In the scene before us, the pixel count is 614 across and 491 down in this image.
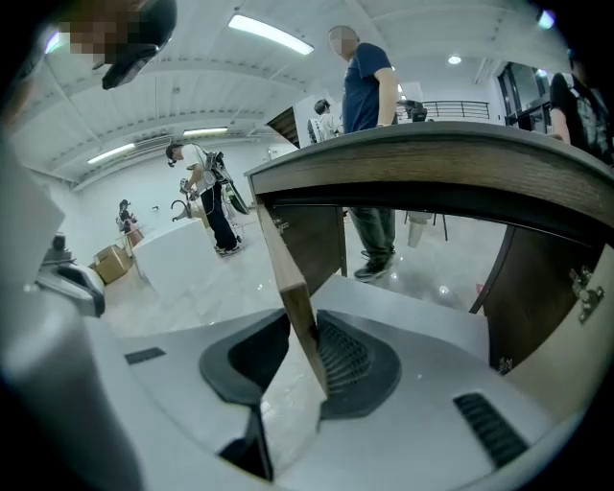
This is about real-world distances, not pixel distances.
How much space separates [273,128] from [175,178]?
3005 mm

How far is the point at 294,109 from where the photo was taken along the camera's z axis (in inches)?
106.04

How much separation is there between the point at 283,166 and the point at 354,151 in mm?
148

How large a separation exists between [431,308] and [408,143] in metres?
0.617

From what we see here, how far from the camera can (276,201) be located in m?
0.358

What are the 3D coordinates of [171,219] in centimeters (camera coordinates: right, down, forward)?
(-339.8, -57.0, 289.0)

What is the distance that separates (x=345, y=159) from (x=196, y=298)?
146.5cm

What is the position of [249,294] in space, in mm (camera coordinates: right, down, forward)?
(-427, 410, 1042)

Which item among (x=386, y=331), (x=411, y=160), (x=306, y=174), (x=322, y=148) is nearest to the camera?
(x=386, y=331)

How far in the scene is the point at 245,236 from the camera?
227.9 cm

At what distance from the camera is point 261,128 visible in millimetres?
3505

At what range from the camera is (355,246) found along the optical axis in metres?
1.366

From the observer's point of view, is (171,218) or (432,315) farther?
(171,218)

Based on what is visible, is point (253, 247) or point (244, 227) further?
point (244, 227)

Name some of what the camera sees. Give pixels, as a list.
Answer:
- dark wood-edged counter (433, 158)
- brown wooden cabinet door (287, 279)

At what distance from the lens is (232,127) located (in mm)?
3049

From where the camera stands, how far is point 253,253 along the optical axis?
1.673 m

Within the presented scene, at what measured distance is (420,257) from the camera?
1.044 meters
